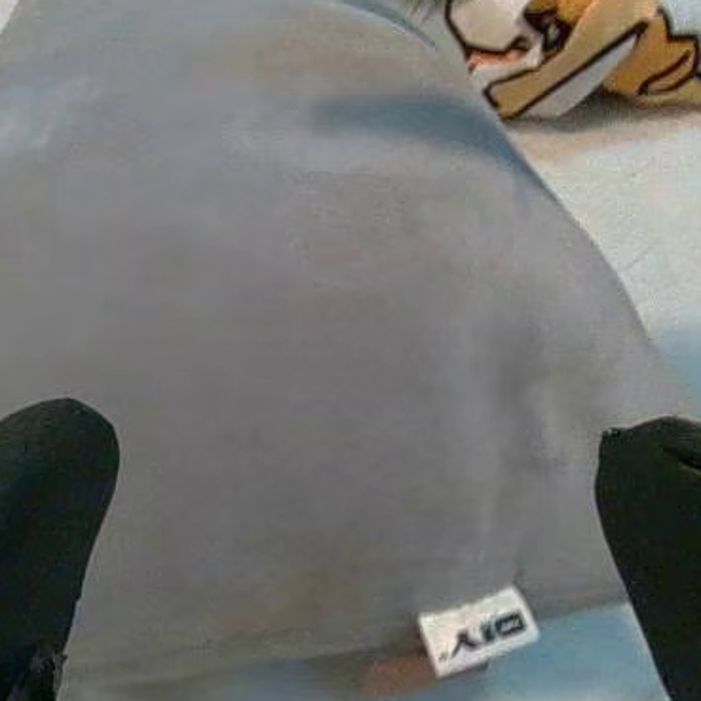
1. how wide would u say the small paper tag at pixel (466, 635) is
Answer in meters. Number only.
0.014
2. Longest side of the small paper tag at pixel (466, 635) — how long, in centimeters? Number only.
2.8
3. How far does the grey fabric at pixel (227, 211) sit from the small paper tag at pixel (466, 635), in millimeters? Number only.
123
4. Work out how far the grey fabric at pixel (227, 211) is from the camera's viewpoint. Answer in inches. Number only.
7.9
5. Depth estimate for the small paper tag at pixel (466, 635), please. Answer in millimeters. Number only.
192
